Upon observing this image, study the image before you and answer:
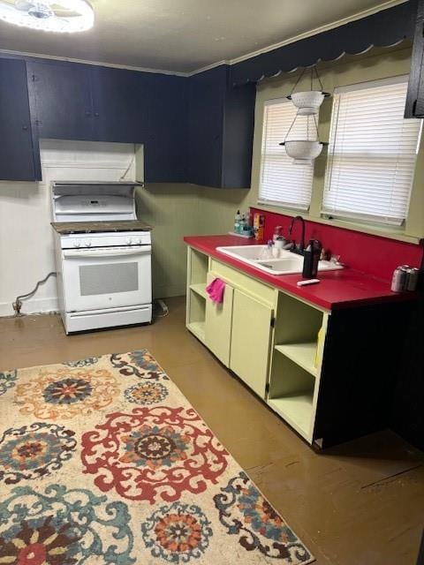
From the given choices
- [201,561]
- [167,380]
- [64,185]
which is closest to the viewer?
[201,561]

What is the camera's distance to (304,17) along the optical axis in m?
2.35

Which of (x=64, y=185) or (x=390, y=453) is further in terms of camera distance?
(x=64, y=185)

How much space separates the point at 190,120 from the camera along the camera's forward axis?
4.04 meters

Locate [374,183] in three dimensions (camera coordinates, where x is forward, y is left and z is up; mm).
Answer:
(2533, -968, 594)

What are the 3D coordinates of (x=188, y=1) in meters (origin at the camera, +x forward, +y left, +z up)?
(2.17, 0.12, 1.44)

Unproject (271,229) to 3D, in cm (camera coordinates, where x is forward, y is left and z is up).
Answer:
(347, -49, 44)

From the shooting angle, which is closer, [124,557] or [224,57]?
[124,557]

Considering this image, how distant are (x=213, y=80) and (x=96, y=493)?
125 inches

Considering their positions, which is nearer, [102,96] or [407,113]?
[407,113]

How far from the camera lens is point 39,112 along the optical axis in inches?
138

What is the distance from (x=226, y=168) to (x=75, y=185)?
130cm

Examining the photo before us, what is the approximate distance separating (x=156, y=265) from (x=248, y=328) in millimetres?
2033

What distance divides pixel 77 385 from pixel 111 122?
2313 mm

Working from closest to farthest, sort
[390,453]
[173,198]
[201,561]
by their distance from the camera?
[201,561] < [390,453] < [173,198]

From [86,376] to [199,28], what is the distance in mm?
2380

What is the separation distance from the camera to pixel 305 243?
10.1 ft

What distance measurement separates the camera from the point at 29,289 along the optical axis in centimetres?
403

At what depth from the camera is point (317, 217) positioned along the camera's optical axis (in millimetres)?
2965

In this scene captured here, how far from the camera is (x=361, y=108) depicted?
254 centimetres

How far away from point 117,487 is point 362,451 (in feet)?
4.26

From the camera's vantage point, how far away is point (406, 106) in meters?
1.72

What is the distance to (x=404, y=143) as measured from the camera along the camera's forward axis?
2.31 metres
